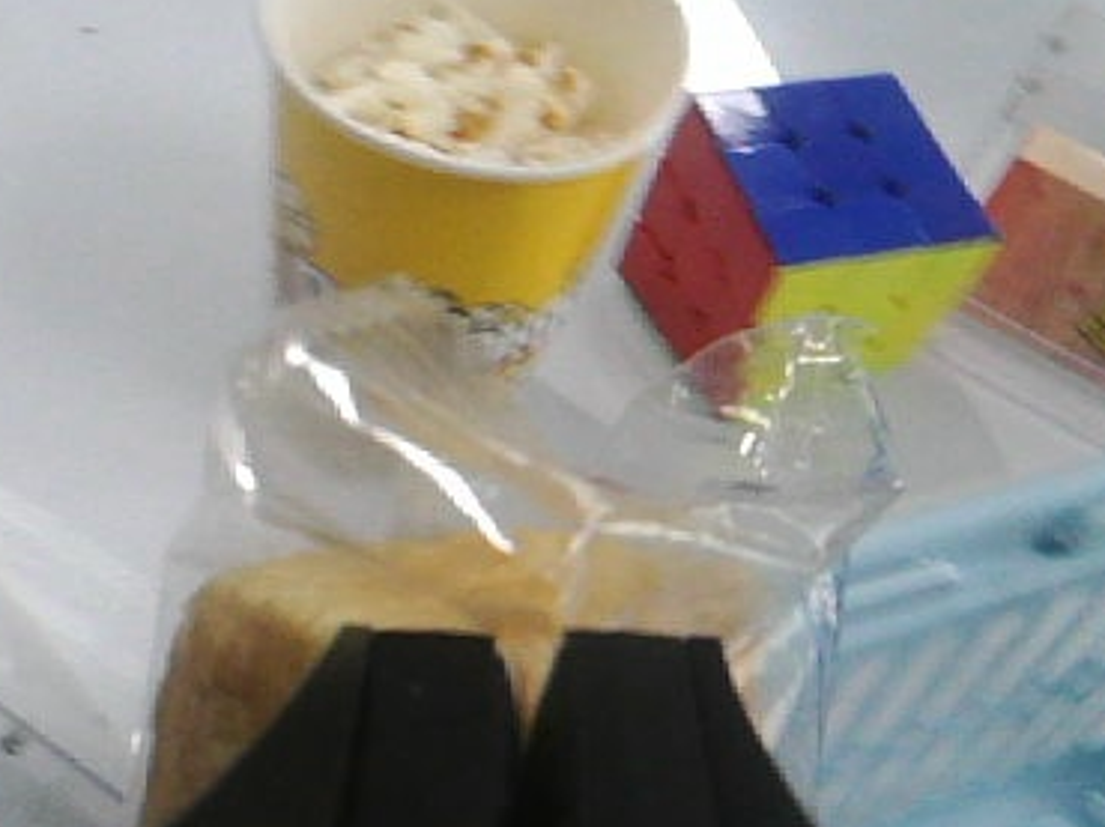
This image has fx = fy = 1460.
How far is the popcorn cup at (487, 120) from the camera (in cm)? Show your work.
True size ~ 10.4 cm
Endpoints: (270, 54), (650, 171)
Size in pixels = sqrt((650 - 270)**2 + (171 - 54)**2) = 398 px
Depth = focal length * true size / size in pixels = 1460 * 10.4 / 398 = 38.2 cm
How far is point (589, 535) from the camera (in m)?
0.149
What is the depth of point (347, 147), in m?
0.370
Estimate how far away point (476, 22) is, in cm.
45.0
